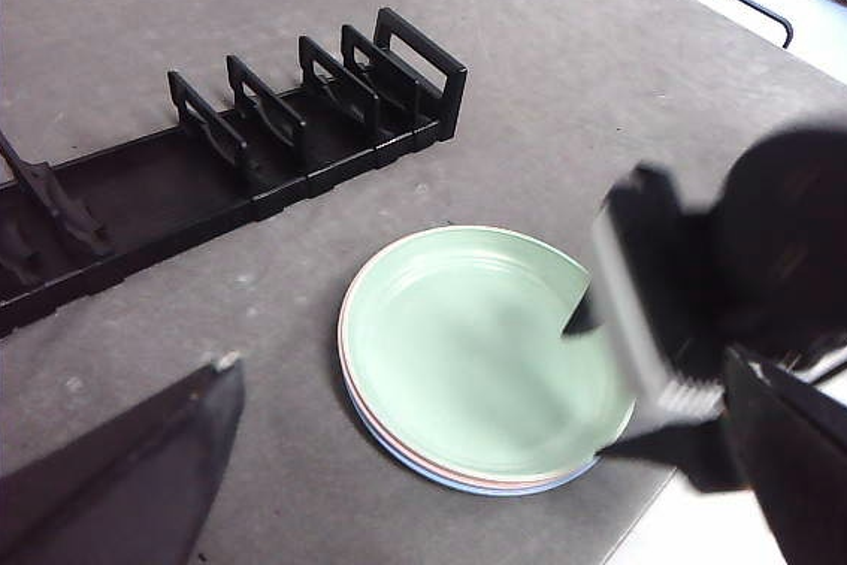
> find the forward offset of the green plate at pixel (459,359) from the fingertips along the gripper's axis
Roughly 12.2 inches
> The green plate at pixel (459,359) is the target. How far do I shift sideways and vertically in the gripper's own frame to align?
0.8 inches left / 7.9 inches down
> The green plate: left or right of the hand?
Left
